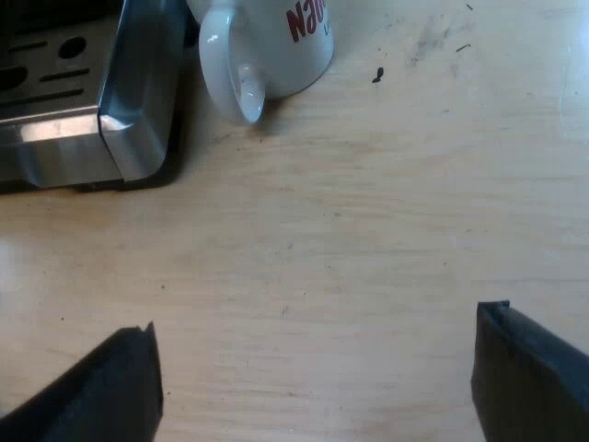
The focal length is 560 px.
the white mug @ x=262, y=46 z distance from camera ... 33.3cm
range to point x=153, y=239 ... 34.2cm
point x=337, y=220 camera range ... 32.0cm
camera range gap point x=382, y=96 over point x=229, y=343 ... 5.7cm
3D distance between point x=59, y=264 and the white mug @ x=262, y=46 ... 18.1cm
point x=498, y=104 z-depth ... 33.4cm
